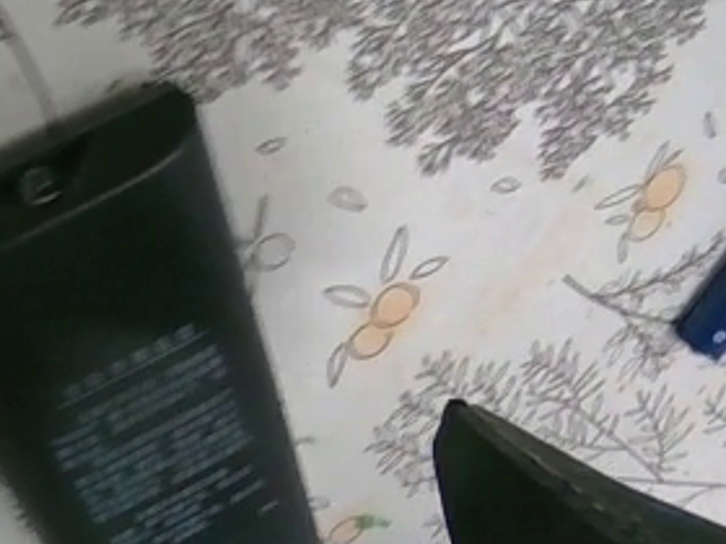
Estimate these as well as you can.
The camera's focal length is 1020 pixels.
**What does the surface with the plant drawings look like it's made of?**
Printed fabric or plastic sheeting

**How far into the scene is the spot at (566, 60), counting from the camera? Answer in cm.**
The depth is 17.8 cm.

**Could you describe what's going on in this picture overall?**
A black object with rows of pale printed text lies on a white surface decorated with grey branches, leaves and orange fruit-like shapes. Part of a dark blue item shows at the right edge, and a dark pointed shape reaches in from the bottom. The picture is somewhat blurry.

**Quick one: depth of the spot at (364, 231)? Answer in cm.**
It's roughly 17.4 cm from the lens.

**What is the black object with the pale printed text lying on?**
A white plant-patterned surface

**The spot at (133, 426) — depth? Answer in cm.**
Roughly 14.6 cm.

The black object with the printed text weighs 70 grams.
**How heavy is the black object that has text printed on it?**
The black object with the printed text weighs 70 grams.

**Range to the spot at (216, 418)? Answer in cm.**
Roughly 15.4 cm from the viewpoint.

